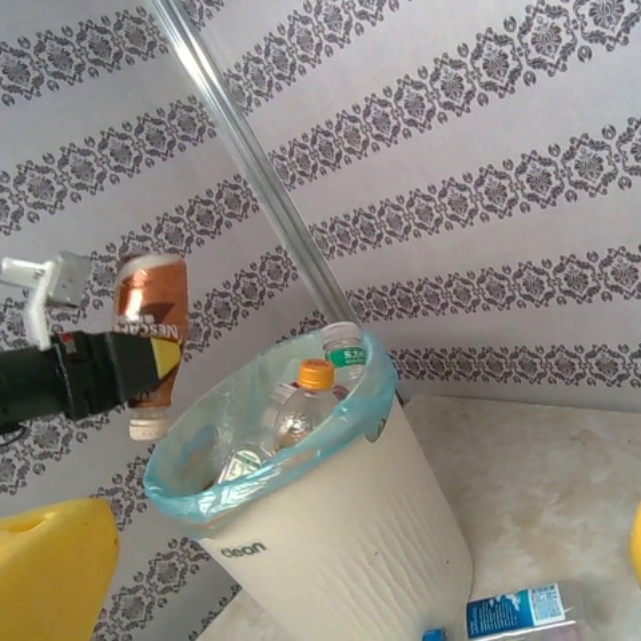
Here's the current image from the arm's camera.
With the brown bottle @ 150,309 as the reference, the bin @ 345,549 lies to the right in the picture.
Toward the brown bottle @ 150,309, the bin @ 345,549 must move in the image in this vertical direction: up.
